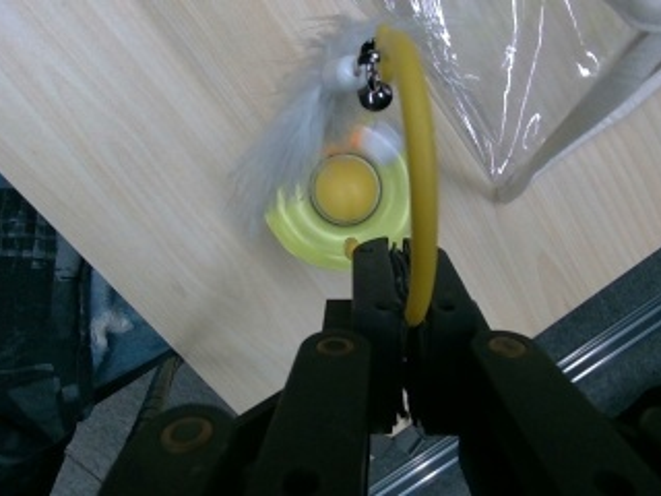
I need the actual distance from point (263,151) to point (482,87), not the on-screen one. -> 15.0 centimetres
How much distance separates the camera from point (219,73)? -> 27.6 centimetres
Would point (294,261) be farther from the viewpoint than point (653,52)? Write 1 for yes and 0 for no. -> 1
